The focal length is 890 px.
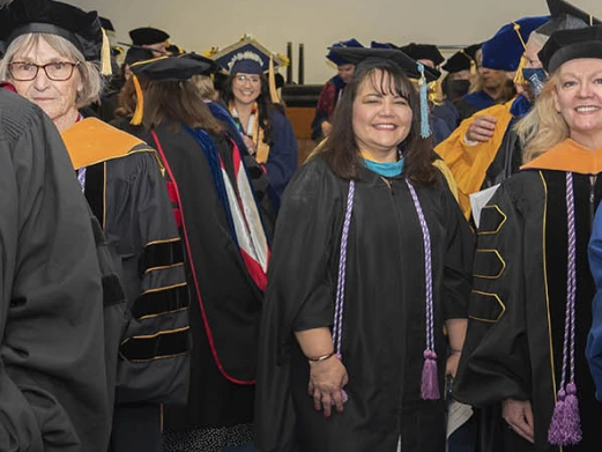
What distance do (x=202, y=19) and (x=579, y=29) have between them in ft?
27.6

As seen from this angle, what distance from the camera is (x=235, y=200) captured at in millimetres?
3809

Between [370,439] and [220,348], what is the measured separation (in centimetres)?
110

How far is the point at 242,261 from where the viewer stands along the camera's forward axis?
12.1 ft

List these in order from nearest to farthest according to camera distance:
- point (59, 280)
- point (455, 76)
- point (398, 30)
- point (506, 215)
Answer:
point (59, 280) → point (506, 215) → point (455, 76) → point (398, 30)

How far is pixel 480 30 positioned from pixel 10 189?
8307 mm

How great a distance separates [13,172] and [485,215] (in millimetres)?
1461

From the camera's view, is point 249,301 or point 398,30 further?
point 398,30

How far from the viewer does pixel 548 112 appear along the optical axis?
9.16 ft

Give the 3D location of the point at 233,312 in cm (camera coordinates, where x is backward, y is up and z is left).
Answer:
(-371, -36, 28)

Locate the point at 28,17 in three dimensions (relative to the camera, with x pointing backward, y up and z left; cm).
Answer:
(-261, 61, 80)

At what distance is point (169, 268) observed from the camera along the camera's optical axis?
2.37 metres

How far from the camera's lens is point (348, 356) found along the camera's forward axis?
8.91ft

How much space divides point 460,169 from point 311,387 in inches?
74.8

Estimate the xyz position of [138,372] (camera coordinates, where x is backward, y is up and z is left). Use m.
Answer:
(-2.13, -0.35, 0.39)

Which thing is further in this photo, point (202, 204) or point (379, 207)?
point (202, 204)

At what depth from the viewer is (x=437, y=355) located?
9.09ft

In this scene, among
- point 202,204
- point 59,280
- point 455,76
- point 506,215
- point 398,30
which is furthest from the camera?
point 398,30

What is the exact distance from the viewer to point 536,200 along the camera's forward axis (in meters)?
2.50

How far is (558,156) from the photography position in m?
2.54

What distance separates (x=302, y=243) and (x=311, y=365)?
14.6 inches

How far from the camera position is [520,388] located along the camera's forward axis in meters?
2.47

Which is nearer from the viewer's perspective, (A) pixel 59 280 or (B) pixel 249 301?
(A) pixel 59 280
